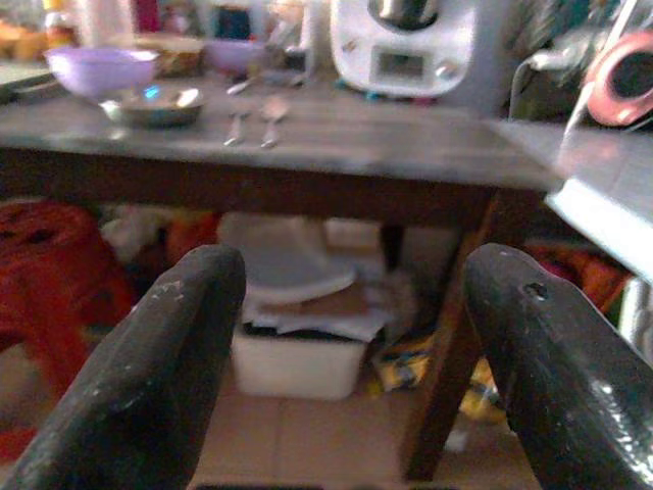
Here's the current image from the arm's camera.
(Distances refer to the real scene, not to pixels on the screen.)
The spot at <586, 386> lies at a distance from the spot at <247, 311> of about 83.9 centimeters.
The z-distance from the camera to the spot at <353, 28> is 79.9 centimeters.
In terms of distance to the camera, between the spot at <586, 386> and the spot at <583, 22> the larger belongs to the spot at <583, 22>.
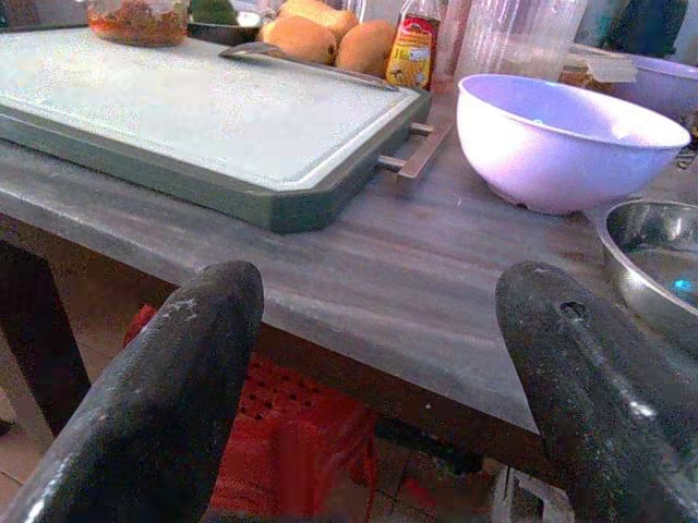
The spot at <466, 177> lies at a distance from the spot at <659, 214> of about 12.1 centimeters.
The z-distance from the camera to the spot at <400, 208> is 26.6 centimeters.
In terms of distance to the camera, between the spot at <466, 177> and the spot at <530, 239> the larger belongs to the spot at <466, 177>.
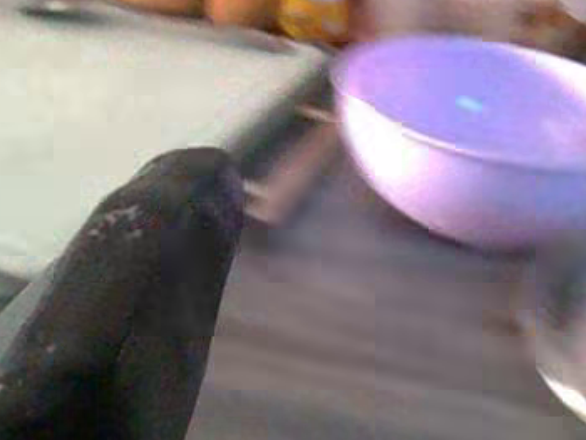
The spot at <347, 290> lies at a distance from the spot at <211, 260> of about 17.6 centimeters.
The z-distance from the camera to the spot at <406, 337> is 24.2 centimeters.
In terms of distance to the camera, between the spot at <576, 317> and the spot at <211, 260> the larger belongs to the spot at <576, 317>.
